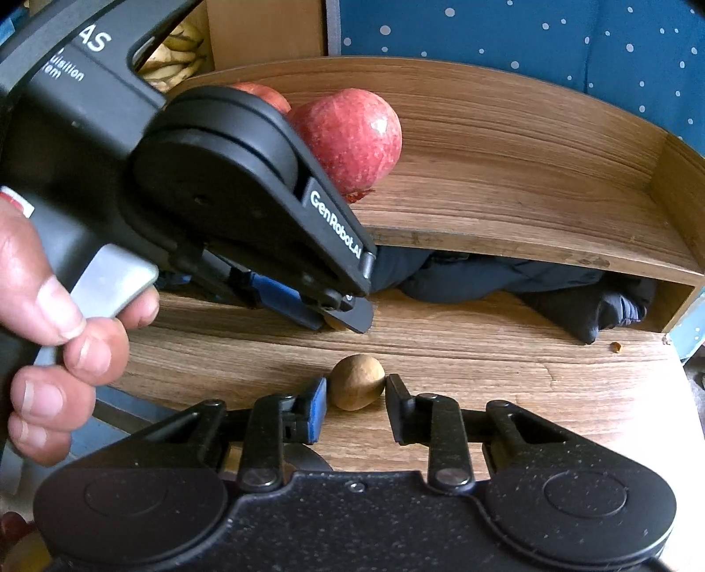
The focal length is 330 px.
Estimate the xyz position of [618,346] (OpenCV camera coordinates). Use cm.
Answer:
(18.3, 2.9, 17.5)

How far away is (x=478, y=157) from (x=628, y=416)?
201 millimetres

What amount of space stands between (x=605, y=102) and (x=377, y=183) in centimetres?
20.6

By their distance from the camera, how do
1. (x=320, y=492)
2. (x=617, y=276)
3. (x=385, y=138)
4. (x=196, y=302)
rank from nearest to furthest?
(x=320, y=492), (x=385, y=138), (x=617, y=276), (x=196, y=302)

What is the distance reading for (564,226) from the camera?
0.513ft

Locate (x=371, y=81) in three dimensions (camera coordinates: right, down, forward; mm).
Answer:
(10, -149, 184)

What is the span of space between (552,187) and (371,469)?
0.205 m

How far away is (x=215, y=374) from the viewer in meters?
0.177

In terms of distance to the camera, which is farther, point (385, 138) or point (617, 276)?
point (617, 276)

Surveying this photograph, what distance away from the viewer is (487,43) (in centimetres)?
15.8

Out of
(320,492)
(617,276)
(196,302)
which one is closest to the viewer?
(320,492)

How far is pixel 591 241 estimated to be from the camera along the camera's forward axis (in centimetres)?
14.8

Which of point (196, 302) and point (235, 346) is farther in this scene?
point (196, 302)

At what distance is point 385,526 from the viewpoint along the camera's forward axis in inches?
1.76

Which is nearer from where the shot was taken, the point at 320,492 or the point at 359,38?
the point at 320,492

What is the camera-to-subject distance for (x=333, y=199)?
7.8cm

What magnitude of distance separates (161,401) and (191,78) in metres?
0.231

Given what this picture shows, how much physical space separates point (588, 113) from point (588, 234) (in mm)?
108

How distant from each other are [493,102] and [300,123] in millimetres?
138

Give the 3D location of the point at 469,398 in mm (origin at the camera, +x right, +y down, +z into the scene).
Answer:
(60, 50, 163)

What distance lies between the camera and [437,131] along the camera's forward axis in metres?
0.204

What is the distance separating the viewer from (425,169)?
19.3 cm

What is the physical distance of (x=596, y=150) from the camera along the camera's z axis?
0.602 ft
